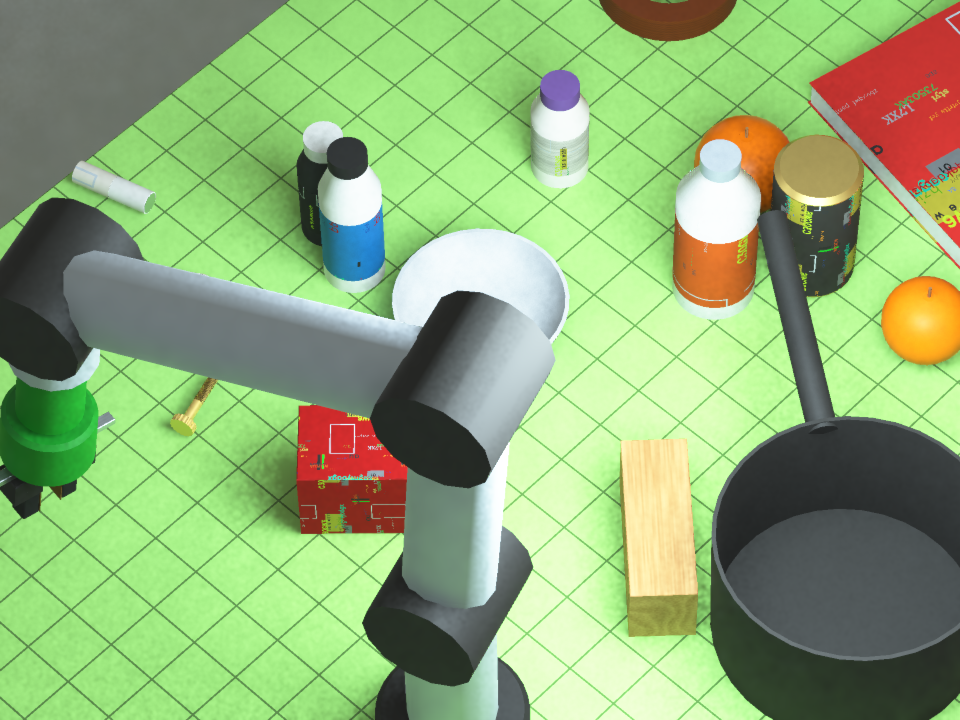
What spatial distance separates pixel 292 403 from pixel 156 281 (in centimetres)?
42.5

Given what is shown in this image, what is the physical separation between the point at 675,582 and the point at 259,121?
55.7 cm

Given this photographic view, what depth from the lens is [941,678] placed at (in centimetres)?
280.0

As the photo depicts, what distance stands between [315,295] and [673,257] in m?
0.272

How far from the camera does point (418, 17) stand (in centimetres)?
321.7

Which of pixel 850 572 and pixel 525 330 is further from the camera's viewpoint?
pixel 850 572

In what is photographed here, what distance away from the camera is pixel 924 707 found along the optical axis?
9.257 ft

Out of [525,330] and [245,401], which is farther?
[245,401]

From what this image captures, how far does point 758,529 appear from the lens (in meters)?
2.924

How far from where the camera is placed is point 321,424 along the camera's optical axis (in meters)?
2.908

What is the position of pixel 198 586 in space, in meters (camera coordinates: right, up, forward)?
(-0.202, -0.163, 2.916)

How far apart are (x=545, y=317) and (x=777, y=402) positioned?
0.607 ft

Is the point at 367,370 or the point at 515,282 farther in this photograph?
the point at 515,282

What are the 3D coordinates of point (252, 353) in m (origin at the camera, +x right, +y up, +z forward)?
(-0.142, 0.004, 2.537)

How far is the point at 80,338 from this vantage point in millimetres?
2632

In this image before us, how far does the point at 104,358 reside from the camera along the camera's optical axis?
9.947 feet

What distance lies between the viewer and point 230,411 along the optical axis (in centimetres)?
300.3
